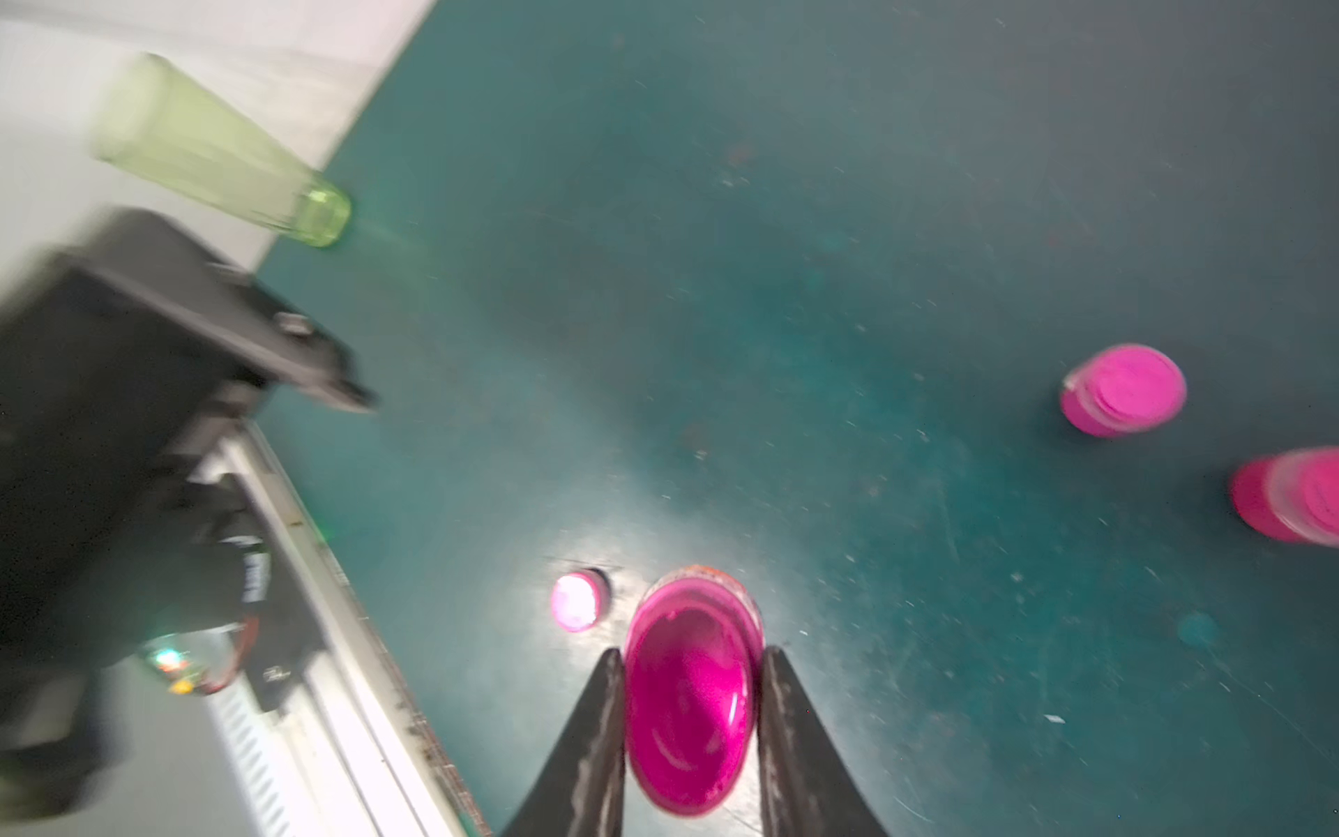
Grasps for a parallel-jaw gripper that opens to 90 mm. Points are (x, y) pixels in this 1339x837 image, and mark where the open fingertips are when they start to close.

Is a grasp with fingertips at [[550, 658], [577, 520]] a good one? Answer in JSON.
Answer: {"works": false, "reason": "slips"}

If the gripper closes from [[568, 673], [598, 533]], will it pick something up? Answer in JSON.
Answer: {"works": true}

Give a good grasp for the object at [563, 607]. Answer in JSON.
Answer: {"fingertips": [[547, 618], [619, 578]]}

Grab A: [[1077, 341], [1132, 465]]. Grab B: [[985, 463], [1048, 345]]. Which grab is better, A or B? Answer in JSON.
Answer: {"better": "A", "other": "misses"}

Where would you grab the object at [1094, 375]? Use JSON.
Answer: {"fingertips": [[1071, 349], [1151, 453]]}

